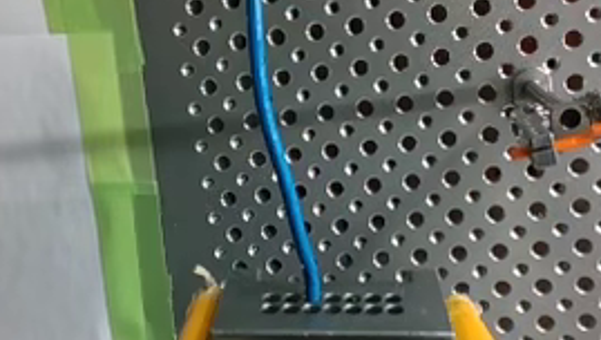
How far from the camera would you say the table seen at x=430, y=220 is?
34.4 cm
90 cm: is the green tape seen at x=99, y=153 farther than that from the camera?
no
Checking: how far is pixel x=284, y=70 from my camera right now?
34.9 cm
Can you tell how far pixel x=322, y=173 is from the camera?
35.2 cm
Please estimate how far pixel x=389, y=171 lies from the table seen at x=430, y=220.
3.3 cm
